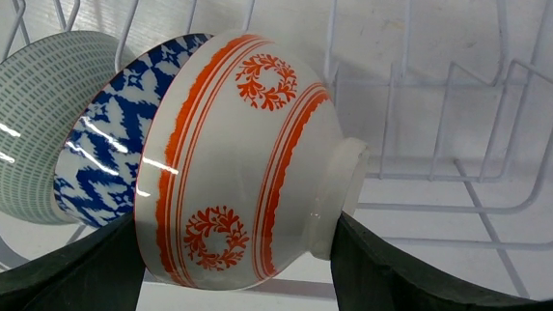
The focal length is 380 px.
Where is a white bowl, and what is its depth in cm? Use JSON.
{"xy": [15, 121], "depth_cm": 15.7}
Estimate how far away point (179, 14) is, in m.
0.242
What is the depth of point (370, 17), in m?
0.224
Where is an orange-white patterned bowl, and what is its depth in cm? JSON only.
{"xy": [251, 171], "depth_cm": 11.7}
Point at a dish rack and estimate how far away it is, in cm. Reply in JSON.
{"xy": [461, 185], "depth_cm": 26.1}
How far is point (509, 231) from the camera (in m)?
0.271
